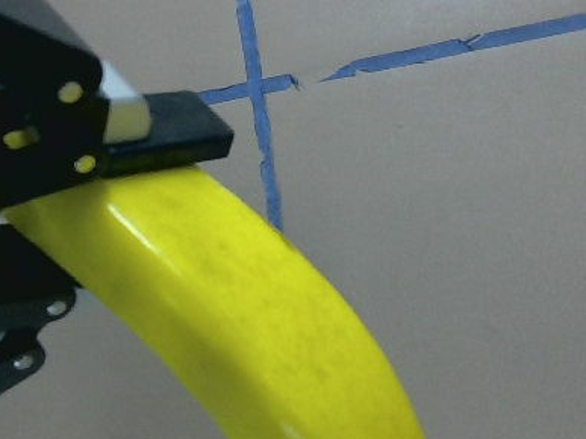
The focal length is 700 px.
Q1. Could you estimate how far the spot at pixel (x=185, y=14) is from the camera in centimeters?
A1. 44.9 centimetres

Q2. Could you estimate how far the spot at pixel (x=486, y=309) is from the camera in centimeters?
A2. 38.4 centimetres

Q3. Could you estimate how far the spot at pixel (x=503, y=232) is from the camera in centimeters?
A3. 39.3 centimetres

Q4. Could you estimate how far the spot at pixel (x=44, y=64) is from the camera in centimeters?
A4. 11.5 centimetres

